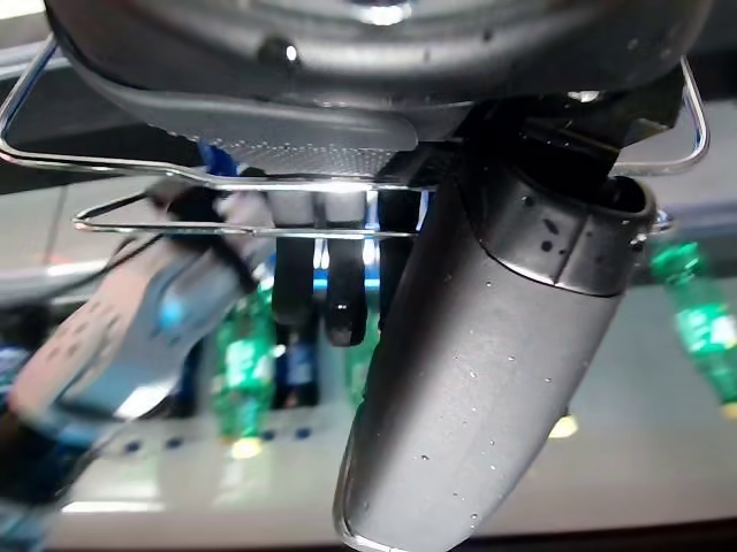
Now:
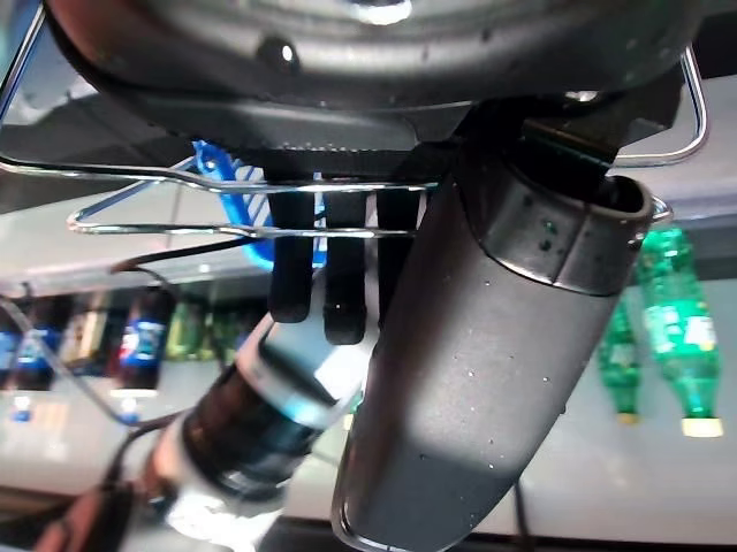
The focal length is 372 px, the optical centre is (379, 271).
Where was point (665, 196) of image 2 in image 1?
hidden
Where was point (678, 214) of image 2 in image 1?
hidden
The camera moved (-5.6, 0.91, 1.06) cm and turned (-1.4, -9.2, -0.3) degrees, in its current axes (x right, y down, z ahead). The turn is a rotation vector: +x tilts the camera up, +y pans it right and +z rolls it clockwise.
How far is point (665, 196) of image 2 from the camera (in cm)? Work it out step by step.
Match in image 1: hidden, so can't triangulate
Estimated depth ≈ 41.7 cm
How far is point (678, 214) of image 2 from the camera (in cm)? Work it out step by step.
Match in image 1: hidden, so can't triangulate
Estimated depth ≈ 42.4 cm
